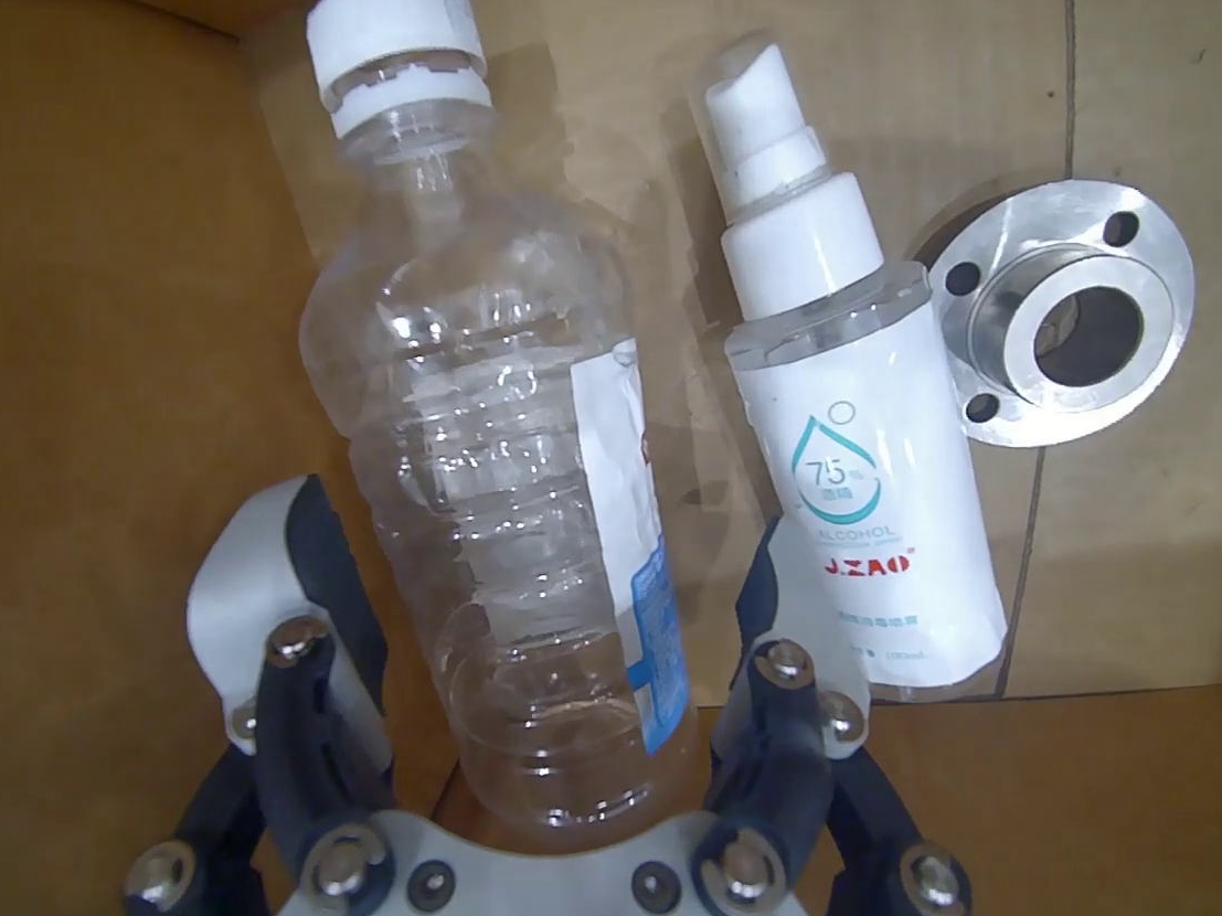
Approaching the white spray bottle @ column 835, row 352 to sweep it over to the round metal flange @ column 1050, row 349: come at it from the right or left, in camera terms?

Left

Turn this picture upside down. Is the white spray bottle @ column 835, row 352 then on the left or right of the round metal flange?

Right

